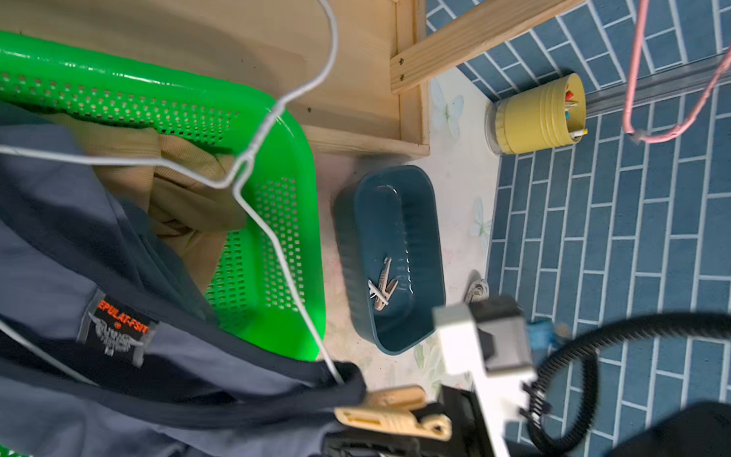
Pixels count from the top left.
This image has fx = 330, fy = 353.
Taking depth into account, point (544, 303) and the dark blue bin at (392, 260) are 40.1 cm apart.
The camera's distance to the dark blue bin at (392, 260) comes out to 54.0 cm.
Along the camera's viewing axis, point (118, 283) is 20.0 cm out.
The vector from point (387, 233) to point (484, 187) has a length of 32.0 cm.
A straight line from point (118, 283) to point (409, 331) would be 40.4 cm long.
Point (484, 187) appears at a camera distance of 74.4 cm.
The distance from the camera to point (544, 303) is 71.1 cm.
